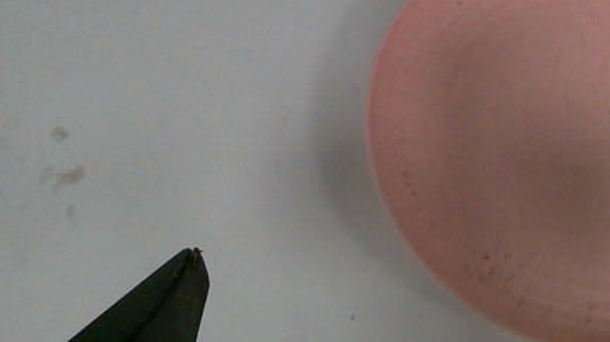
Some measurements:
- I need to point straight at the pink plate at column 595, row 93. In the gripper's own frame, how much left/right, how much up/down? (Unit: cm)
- Aligning the claw with the pink plate at column 595, row 93 in the gripper's own frame takes 11.0 centimetres right and 5.9 centimetres down.
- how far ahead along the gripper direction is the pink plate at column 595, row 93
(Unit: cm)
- Along the tool axis, the pink plate at column 595, row 93 sits beyond the tool tip by 19.0 centimetres.
